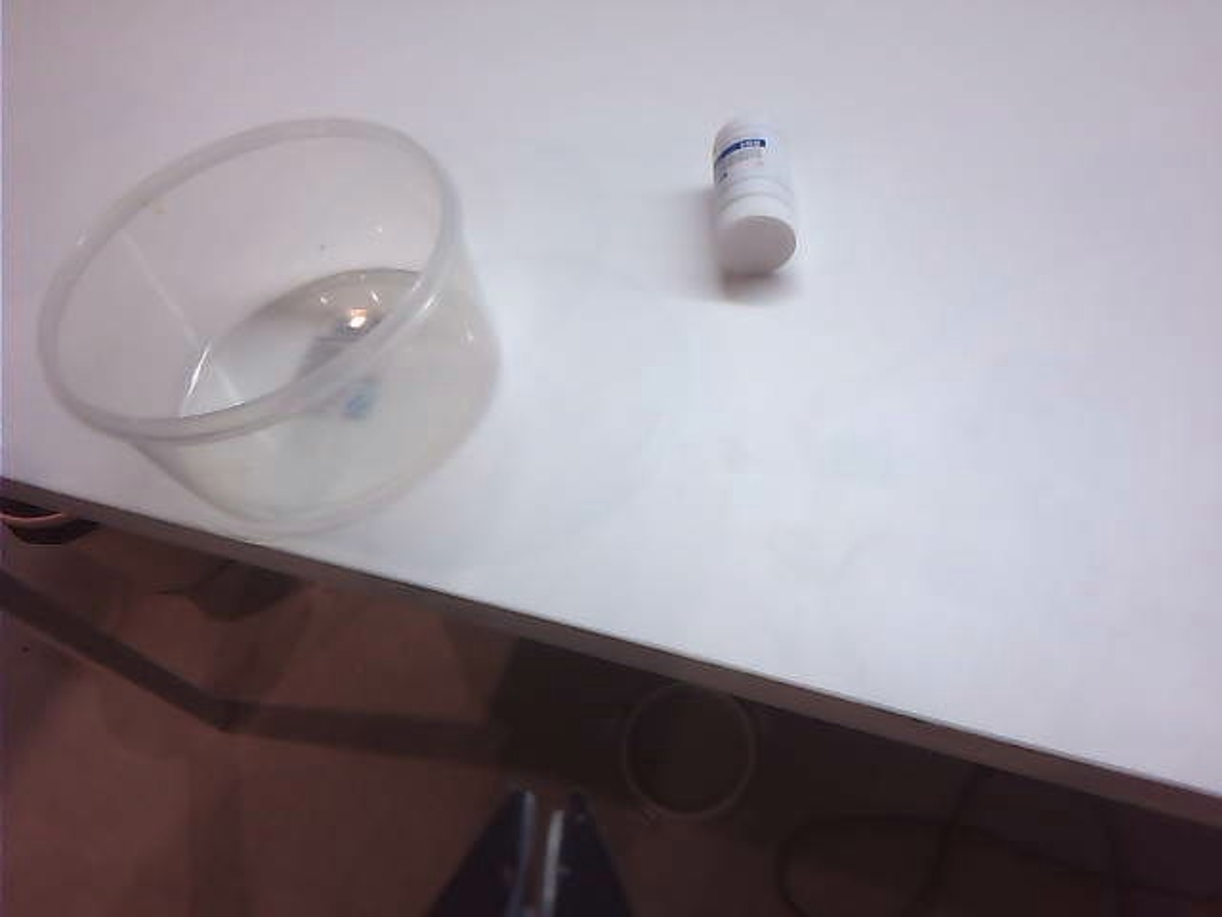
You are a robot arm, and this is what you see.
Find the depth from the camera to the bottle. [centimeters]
34.3cm

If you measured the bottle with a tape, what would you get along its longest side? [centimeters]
6.5cm

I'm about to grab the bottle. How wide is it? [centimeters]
3.1cm

